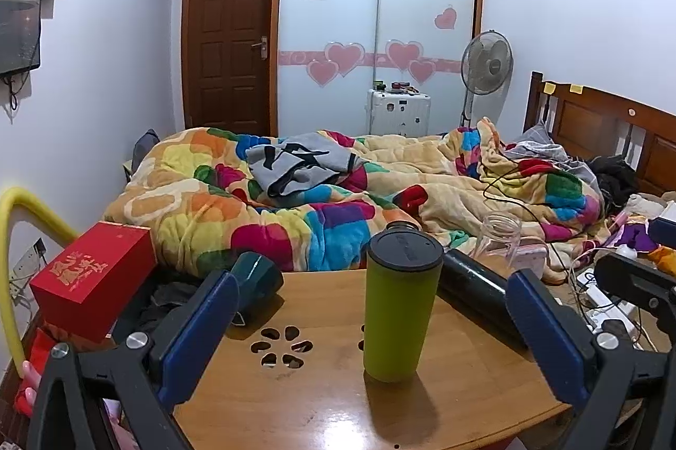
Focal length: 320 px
### What gripper opening do I need for the lime-green cup near <403, 259>? Give it in inches.
2.3 in

### Please tell me whether the colourful blanket near <193, 190> or the lime-green cup near <403, 259> is farther from the camera.
The colourful blanket

